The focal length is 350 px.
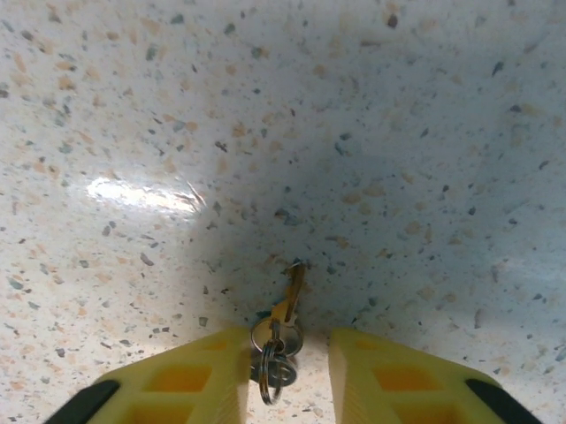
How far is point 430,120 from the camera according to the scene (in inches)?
2.72

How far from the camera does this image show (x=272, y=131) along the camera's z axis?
0.236 ft

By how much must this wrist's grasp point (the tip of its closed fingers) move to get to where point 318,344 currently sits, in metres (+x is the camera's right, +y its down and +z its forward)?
(0.008, 0.001, 0.001)

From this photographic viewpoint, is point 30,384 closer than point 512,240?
No

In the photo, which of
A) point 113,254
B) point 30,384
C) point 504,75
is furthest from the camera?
point 30,384

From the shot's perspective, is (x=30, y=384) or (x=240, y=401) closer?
(x=240, y=401)

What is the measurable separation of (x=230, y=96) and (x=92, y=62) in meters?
0.028

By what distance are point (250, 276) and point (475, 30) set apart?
7.0cm

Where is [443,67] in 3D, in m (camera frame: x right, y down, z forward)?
(0.030, -0.028, 0.065)

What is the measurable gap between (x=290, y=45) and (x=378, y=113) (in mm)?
22

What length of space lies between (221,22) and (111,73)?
25mm

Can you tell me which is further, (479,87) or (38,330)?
(38,330)

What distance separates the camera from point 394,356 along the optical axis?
7.3cm

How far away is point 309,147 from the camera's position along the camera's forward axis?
7.3 cm

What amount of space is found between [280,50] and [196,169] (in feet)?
0.099

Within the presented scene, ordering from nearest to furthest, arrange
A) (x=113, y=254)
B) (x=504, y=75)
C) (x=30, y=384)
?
(x=504, y=75) < (x=113, y=254) < (x=30, y=384)

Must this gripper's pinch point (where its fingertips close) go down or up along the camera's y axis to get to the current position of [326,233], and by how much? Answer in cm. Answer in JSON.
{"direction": "up", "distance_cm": 3.0}

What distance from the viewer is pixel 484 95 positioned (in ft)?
0.219

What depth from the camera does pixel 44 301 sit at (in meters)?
0.094

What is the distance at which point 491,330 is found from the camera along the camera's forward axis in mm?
89

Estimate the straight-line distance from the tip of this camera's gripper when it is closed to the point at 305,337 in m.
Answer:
0.005

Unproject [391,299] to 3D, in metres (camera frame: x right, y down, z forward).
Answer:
(0.027, 0.021, 0.087)

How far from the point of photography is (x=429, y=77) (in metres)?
0.066

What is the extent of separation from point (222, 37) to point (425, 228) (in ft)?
0.193

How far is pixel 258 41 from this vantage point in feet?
0.214

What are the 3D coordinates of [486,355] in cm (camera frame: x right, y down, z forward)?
(5.5, 3.8, 9.3)

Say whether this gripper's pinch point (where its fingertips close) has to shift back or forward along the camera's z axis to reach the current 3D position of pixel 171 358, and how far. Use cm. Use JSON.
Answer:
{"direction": "back", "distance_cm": 2.0}
